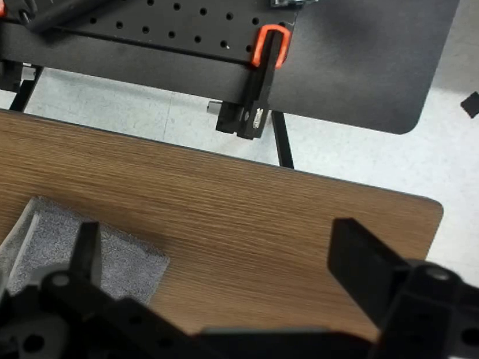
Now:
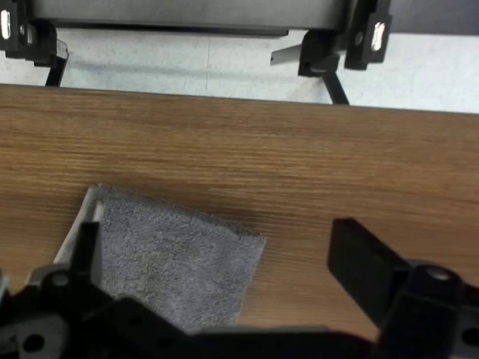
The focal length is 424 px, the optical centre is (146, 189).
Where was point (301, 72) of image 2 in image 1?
[217, 128]
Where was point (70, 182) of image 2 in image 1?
[16, 192]
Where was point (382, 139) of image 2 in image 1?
[271, 191]
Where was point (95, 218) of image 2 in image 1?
[31, 225]
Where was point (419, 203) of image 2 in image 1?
[295, 246]
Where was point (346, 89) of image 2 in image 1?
[291, 133]
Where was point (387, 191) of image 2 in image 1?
[272, 233]
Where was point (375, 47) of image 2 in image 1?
[255, 125]
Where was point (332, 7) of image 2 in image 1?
[237, 86]
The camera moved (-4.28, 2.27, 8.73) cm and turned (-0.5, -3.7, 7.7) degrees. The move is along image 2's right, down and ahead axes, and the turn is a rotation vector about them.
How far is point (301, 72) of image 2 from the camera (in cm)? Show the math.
Same point in image 1: (217, 128)
Lens distortion: small
Corrected for the turn = (217, 128) rotated by (0.5, 3.7, -7.7) degrees = (236, 113)
Shift in x = 236 - 301 = -65 px
Pixels from centre = 236 - 146 = 90 px
Depth = (focal length * move right - pixels from centre * move ahead) / shift = (424 * (-4.28) - 90 * 8.73) / (-65) = (-1814.72 - 785.7) / (-65) = -2600.42 / (-65) = 40.0 cm
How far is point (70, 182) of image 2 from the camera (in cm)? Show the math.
Same point in image 1: (16, 192)
Lens distortion: small
Corrected for the turn = (16, 192) rotated by (0.5, 3.7, -7.7) degrees = (47, 204)
Shift in x = 47 - 70 = -23 px
Pixels from centre = 47 - 146 = -99 px
Depth = (focal length * move right - pixels from centre * move ahead) / shift = (424 * (-4.28) - (-99) * 8.73) / (-23) = (-1814.72 - (-864.27)) / (-23) = -950.45 / (-23) = 41.3 cm
